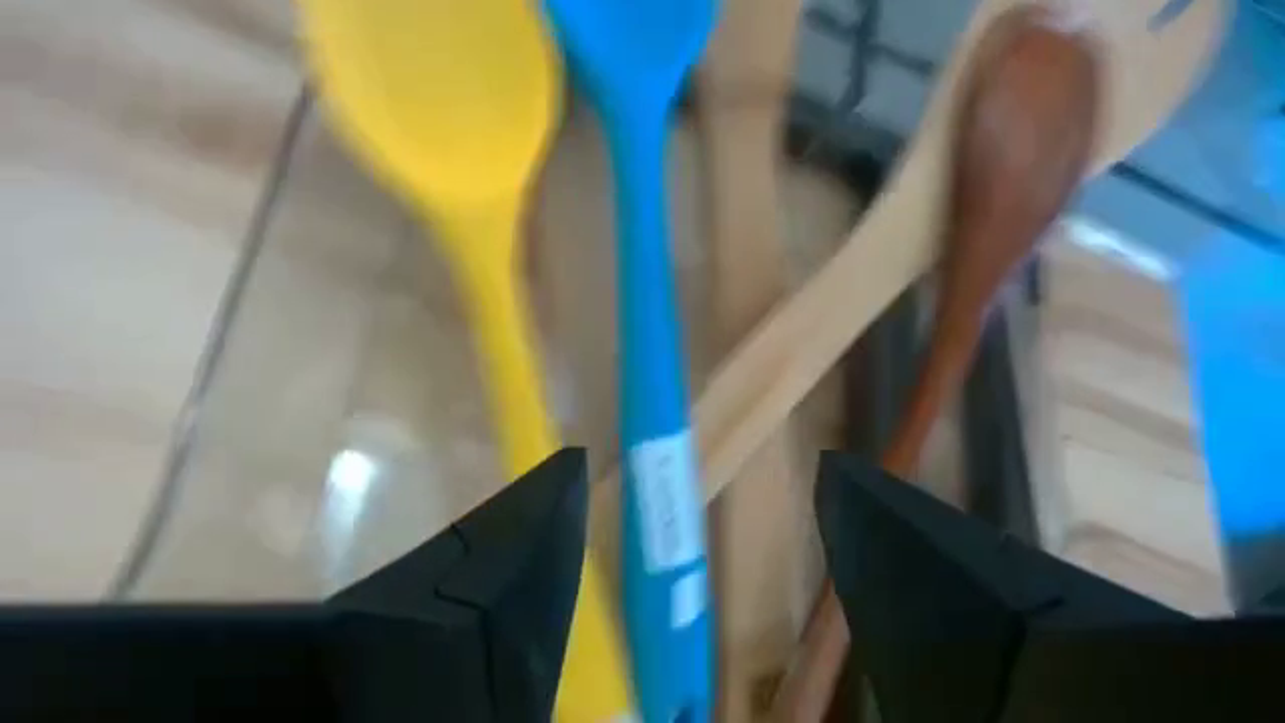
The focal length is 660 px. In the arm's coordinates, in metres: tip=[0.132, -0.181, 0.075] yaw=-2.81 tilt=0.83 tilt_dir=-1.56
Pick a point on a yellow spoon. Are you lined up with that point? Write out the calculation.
Yellow spoon: at (452, 121)
Going straight down, the gripper lands at: (651, 506)
Gap right in the picture ≈ -0.048 m
Gap up in the picture ≈ 0.063 m
Picture right, in the arm's axes = (cos(yaw), sin(yaw)) = (cos(-2.81), sin(-2.81)) = (-0.946, -0.326)
Picture up, in the arm's axes = (-sin(yaw), cos(yaw)) = (0.326, -0.946)
Move = gap right · picture right + gap up · picture up = -0.048 · (-0.946, -0.326) + 0.063 · (0.326, -0.946) = (0.066, -0.044) m
Goal = tip + move = (0.132, -0.181) + (0.066, -0.044) = (0.198, -0.225) m
Length of the move = √(0.066² + (-0.044)²) = 0.079 m
Lined up (within 0.02 m)? 0.079 ≥ 0.02, so no
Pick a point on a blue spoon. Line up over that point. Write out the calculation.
Blue spoon: at (639, 242)
Going straight down, the gripper lands at: (651, 506)
Gap right in the picture ≈ -0.009 m
Gap up in the picture ≈ 0.051 m
Picture right, in the arm's axes = (cos(yaw), sin(yaw)) = (cos(-2.81), sin(-2.81)) = (-0.946, -0.326)
Picture up, in the arm's axes = (-sin(yaw), cos(yaw)) = (0.326, -0.946)
Move = gap right · picture right + gap up · picture up = -0.009 · (-0.946, -0.326) + 0.051 · (0.326, -0.946) = (0.025, -0.045) m
Goal = tip + move = (0.132, -0.181) + (0.025, -0.045) = (0.157, -0.226) m
Length of the move = √(0.025² + (-0.045)²) = 0.051 m
Lined up before the move (within 0.02 m)? 0.051 ≥ 0.02, so no
